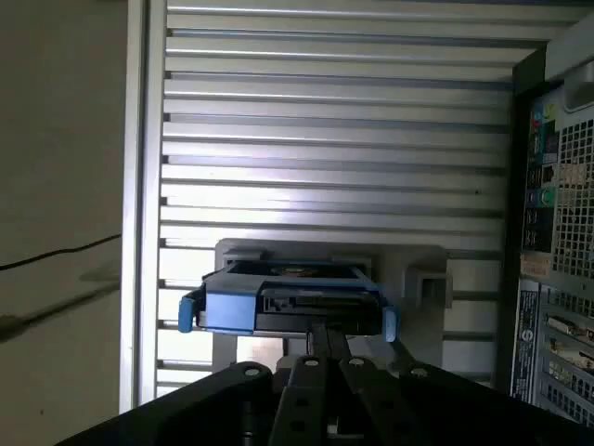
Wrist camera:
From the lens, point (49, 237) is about 45.9 in away.
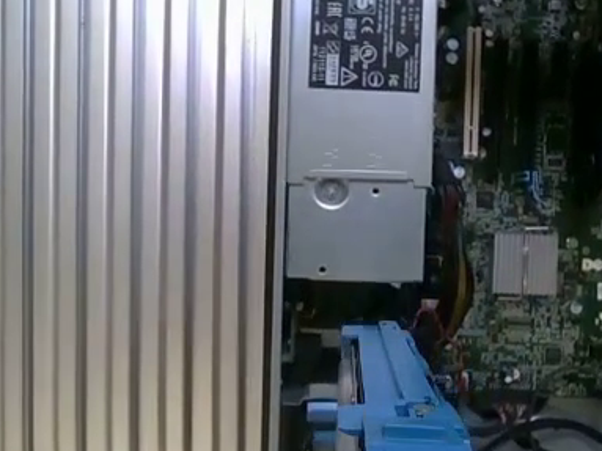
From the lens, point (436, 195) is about 14.0 in away.
